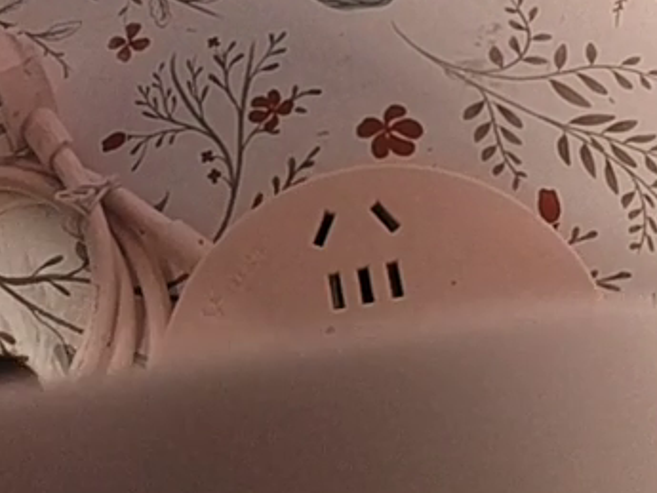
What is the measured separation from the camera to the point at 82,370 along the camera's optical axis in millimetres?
172

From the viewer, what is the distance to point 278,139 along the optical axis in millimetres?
182

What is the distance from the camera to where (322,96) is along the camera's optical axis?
7.22 inches

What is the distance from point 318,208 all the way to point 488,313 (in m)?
0.043

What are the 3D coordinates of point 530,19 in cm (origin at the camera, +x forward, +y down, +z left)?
(18.0, -6.8, -6.1)

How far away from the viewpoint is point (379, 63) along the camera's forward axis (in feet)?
0.602

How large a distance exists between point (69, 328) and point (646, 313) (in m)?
0.157

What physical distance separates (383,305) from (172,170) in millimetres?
83

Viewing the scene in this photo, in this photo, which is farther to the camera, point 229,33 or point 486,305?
point 229,33

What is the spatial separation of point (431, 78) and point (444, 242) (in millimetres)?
65

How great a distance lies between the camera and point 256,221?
0.466ft

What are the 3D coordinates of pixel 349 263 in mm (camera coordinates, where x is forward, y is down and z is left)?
(137, 4, -4)

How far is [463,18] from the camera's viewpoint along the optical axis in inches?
7.24

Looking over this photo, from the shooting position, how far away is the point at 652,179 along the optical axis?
162 mm

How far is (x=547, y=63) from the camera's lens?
176mm

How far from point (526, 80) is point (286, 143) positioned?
0.071m

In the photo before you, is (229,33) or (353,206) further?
(229,33)

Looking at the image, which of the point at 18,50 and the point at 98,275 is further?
the point at 18,50

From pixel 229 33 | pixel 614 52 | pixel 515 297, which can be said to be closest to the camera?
pixel 515 297

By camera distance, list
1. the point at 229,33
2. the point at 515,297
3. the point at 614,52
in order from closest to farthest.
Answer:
1. the point at 515,297
2. the point at 614,52
3. the point at 229,33

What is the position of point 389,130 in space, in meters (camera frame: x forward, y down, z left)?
(0.177, -0.032, -0.017)

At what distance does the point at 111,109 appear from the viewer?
194 mm
